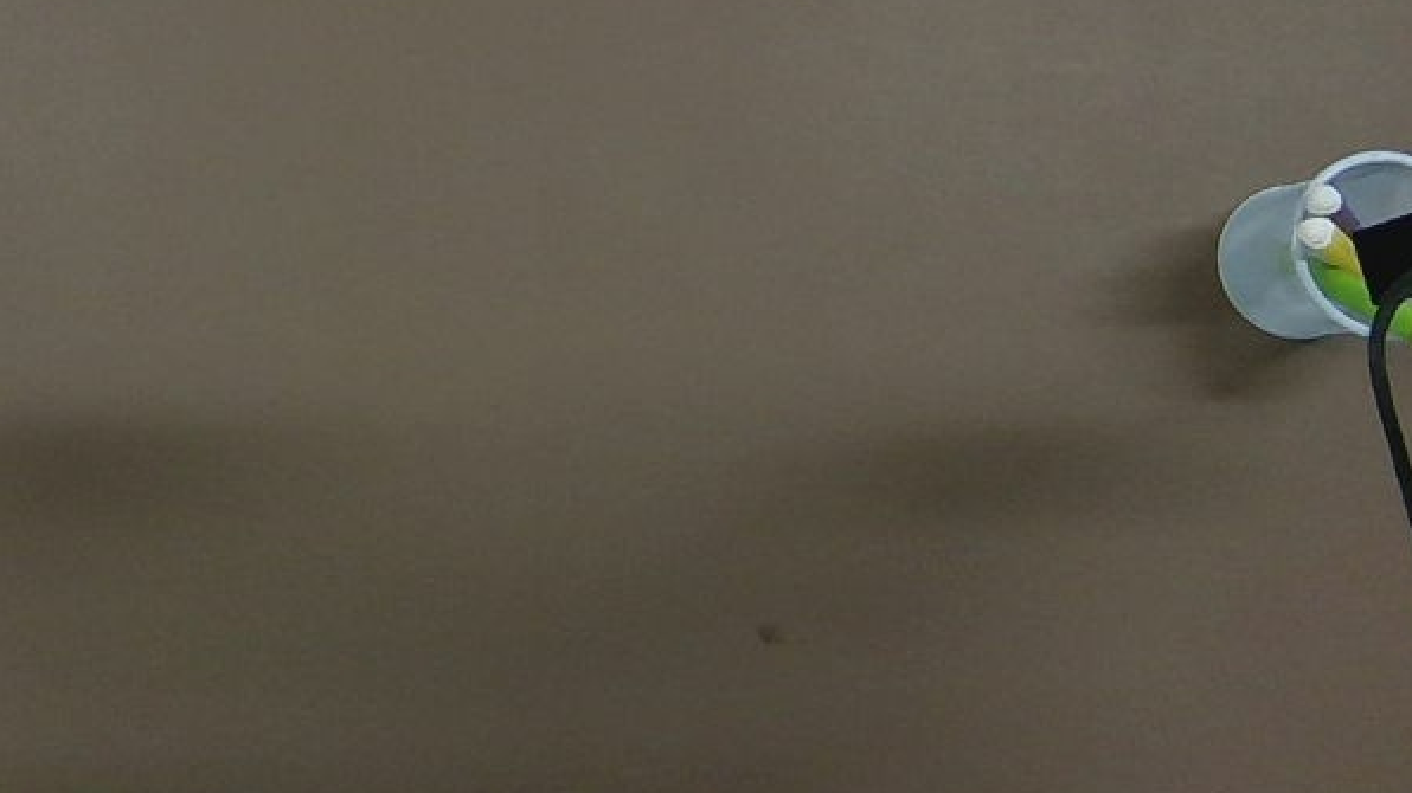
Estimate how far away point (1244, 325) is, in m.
0.87
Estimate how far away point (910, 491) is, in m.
0.86
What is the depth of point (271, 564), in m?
0.85
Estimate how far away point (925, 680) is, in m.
0.85
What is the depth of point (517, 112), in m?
0.89
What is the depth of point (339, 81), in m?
0.89
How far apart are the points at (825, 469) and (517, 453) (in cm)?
16.3
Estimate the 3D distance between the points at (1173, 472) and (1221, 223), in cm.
13.7
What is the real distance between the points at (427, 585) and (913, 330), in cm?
29.3
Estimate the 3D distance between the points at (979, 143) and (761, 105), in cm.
12.2
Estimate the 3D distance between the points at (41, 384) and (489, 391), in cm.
23.7
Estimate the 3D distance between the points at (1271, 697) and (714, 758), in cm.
29.4
